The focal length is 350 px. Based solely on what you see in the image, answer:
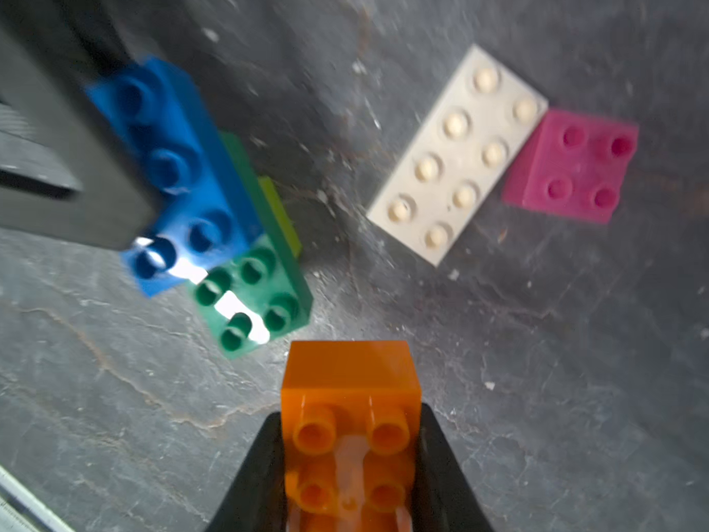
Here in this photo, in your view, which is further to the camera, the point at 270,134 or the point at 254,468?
the point at 270,134

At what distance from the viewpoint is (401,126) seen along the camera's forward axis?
0.135 metres

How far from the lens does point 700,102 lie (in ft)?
0.439

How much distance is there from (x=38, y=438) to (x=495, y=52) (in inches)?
10.49

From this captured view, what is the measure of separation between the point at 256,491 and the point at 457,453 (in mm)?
135

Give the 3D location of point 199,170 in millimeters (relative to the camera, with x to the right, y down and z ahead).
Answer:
(-38, -22, 81)

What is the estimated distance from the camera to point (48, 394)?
16.5 cm

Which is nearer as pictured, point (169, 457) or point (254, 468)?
point (254, 468)

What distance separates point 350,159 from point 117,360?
13.8cm

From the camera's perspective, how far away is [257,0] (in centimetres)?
12.3

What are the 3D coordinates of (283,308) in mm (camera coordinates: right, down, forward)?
(-22, 12, 106)

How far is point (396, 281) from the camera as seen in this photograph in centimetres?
15.1

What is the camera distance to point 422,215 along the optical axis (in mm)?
126

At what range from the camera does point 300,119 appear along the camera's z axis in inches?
5.26

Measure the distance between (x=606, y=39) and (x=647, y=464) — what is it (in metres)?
0.177

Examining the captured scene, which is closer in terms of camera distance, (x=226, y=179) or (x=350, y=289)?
(x=226, y=179)

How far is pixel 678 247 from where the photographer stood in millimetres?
148

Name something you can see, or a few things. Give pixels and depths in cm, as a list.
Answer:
- square pink brick (573, 166): 12.3 cm
- orange brick (351, 372): 8.2 cm
- white brick (456, 156): 12.1 cm
